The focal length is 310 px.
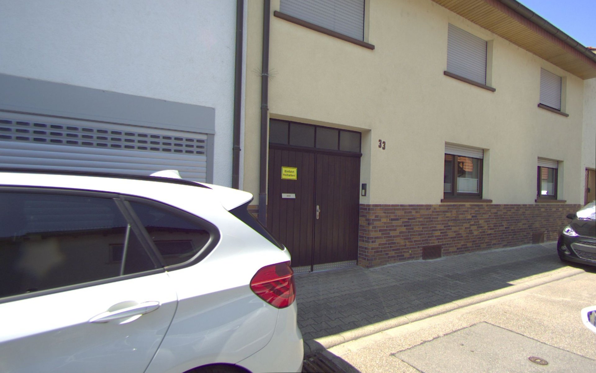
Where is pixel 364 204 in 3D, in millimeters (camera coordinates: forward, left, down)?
(5881, -1245, 298)

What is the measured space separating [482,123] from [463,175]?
4.55ft

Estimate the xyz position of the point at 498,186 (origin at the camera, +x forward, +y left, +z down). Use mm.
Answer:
(8321, -5393, -54)

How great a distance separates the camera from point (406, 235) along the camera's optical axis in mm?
6421

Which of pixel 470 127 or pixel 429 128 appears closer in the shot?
pixel 429 128

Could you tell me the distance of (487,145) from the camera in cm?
798

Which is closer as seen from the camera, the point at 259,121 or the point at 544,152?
the point at 259,121

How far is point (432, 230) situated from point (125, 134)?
621 cm

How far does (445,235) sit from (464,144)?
7.55 ft

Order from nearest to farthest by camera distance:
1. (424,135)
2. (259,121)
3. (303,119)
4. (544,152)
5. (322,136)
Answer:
(259,121), (303,119), (424,135), (322,136), (544,152)

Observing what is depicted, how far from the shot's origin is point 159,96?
3.93 metres

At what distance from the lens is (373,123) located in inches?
232

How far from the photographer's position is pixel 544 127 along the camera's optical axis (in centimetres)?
971

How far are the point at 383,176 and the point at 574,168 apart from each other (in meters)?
9.54

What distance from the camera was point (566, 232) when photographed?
6.82m

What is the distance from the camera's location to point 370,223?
5879mm

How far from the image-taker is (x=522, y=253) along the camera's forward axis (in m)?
7.61

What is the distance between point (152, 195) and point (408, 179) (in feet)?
19.2

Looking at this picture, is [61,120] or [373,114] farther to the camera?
[373,114]

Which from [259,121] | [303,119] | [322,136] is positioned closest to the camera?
[259,121]

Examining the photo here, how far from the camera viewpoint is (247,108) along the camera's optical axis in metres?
4.59

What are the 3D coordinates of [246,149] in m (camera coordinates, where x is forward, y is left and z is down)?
(4.59, 0.81, -0.56)

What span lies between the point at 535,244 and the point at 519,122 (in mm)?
3417
